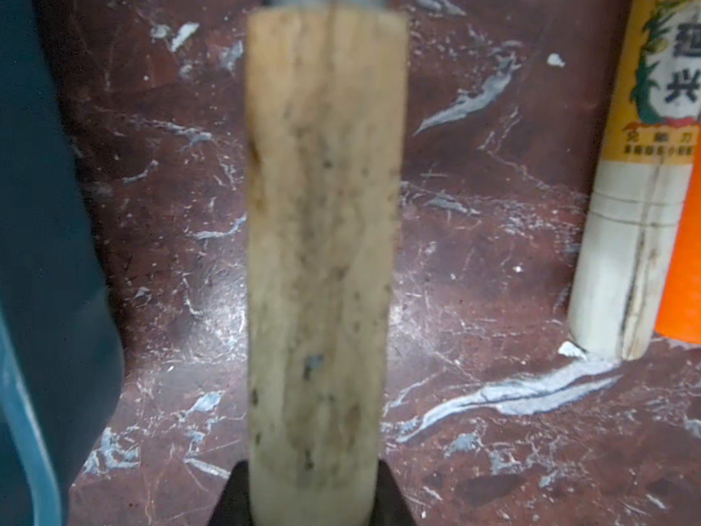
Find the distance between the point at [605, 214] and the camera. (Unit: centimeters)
14.4
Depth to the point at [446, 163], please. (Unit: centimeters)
15.4
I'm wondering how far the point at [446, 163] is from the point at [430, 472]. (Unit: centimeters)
12.7
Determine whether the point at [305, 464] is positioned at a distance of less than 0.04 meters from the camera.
no
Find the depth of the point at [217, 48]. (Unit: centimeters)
14.0
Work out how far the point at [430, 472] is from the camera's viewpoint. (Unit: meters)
0.199
